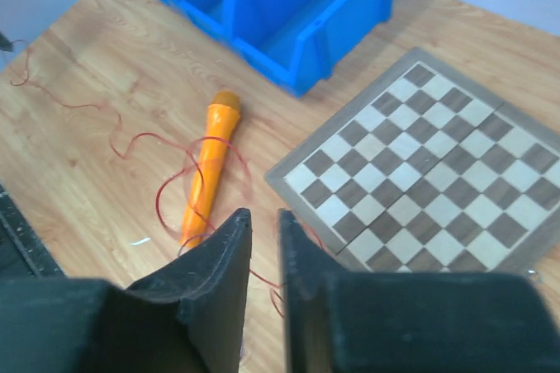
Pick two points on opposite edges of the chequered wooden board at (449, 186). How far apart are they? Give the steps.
Real size: about 28.6 cm
Opposite edges: (361, 92), (526, 268)
Size in pixels = sqrt((526 - 361)^2 + (268 - 92)^2) = 241 px
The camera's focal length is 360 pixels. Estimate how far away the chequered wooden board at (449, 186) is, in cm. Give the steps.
Distance = focal length * real size / size in pixels = 360 * 28.6 / 241 = 42.7 cm
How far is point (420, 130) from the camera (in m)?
0.45
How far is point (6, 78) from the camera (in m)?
0.73
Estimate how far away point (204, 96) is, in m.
0.59
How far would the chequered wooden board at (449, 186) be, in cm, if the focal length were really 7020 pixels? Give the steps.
Distance = focal length * real size / size in pixels = 7020 * 28.6 / 241 = 833.1 cm
